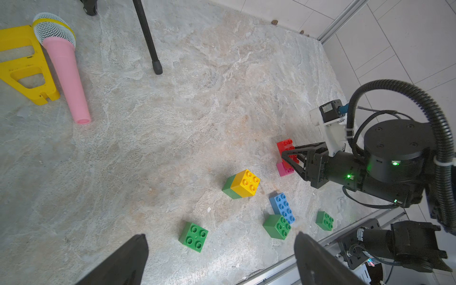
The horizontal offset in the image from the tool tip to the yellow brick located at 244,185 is 0.04 m to the right.
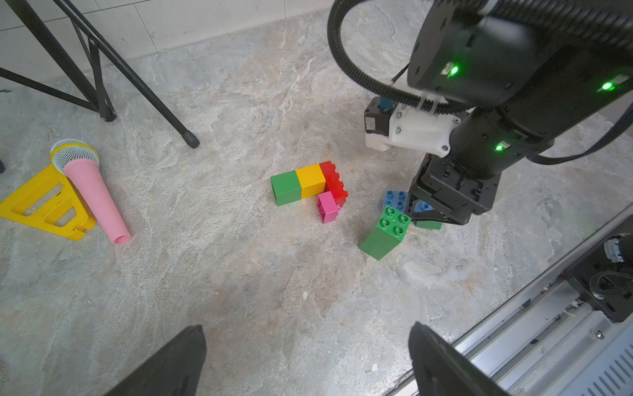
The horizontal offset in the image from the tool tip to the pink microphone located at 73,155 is 0.33 m to the left.
